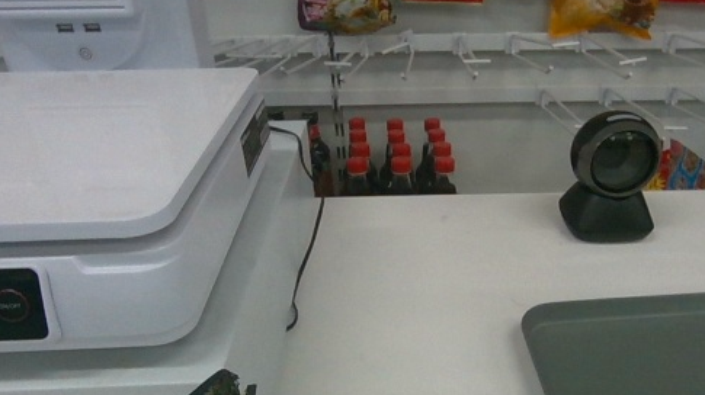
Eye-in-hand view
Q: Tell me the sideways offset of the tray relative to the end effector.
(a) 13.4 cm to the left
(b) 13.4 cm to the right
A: b
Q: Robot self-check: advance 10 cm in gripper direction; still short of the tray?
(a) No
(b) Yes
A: b
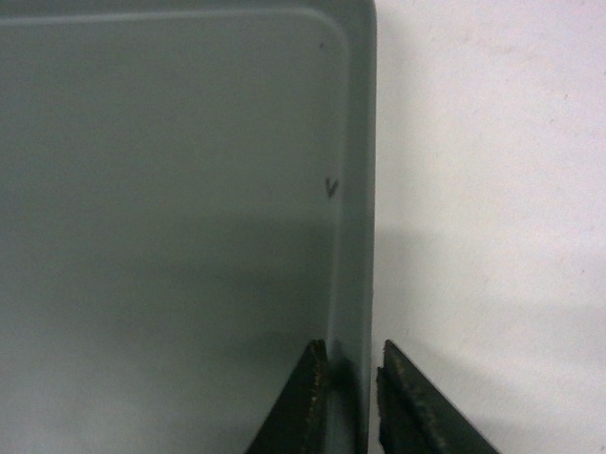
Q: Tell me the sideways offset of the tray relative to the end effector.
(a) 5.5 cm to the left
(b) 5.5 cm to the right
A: a
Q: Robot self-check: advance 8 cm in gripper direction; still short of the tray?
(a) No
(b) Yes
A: a
